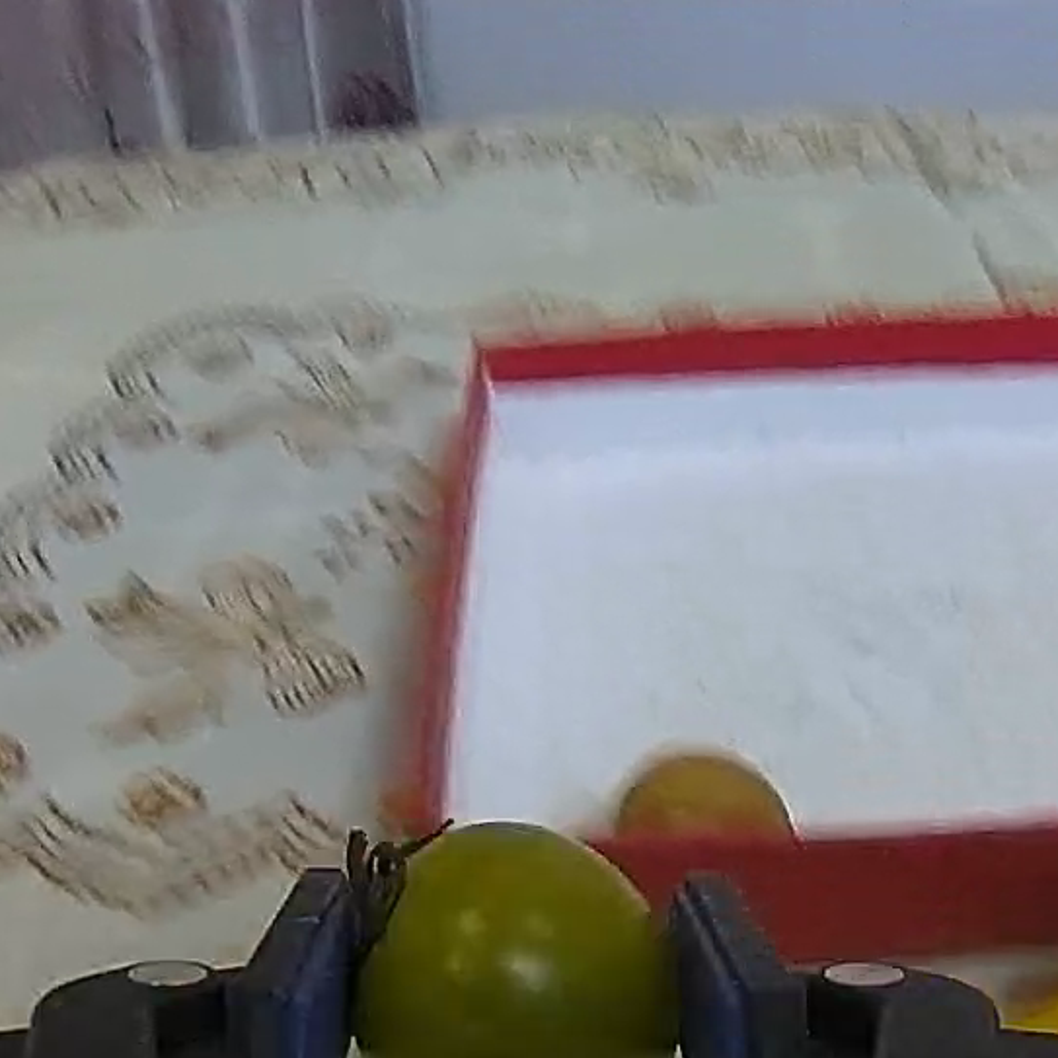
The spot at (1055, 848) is 1.2 inches above the table.
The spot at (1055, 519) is 0.0 inches above the table.
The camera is 7.2 inches above the table.
